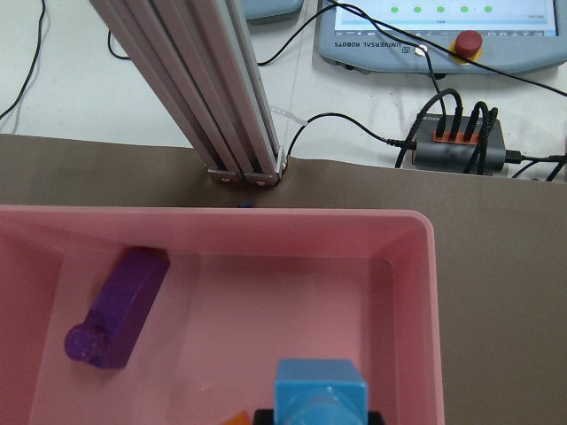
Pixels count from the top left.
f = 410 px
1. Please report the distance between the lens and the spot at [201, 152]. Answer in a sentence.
Measured from the camera, the spot at [201, 152] is 13.3 in away.
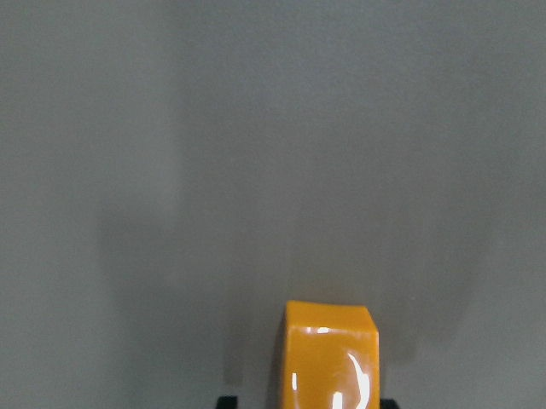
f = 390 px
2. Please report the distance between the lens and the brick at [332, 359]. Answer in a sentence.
Measured from the camera, the brick at [332, 359] is 5.1 in away.
